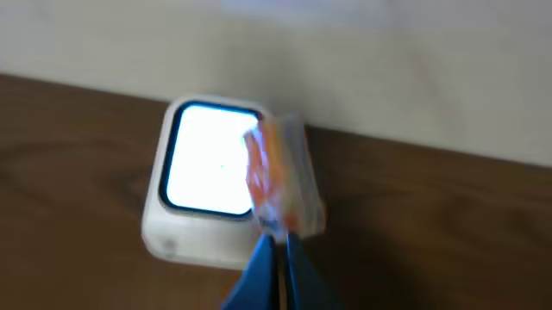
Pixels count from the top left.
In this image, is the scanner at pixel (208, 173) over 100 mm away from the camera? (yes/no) yes
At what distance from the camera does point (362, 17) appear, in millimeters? 204 mm
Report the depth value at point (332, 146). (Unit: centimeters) 33.1 cm
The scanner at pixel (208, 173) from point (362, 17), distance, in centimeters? 16.1 cm
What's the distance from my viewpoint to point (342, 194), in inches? 11.8 in
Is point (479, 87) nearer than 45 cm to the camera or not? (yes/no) yes
